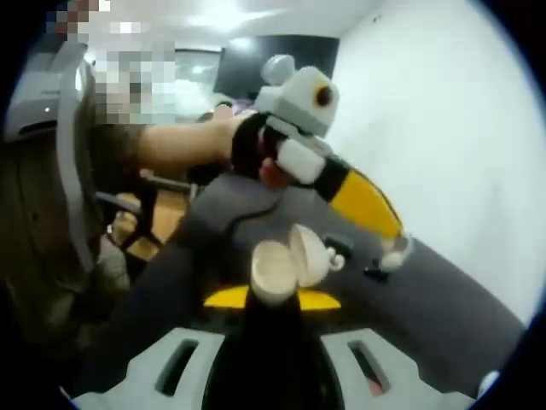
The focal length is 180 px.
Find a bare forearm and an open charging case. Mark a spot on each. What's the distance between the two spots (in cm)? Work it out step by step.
Bare forearm: at (183, 141), depth: about 23.4 cm
Open charging case: at (286, 260), depth: about 11.6 cm
Difference in the image plane: about 19.4 cm
Depth difference = 23.4 - 11.6 = 11.8 cm
Straight-line distance = sqrt(difference in the image plane^2 + depth difference^2) = sqrt(19.4^2 + 11.8^2) = 22.7 cm
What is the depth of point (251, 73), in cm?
70.5
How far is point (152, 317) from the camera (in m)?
0.075
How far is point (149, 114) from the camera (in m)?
2.094
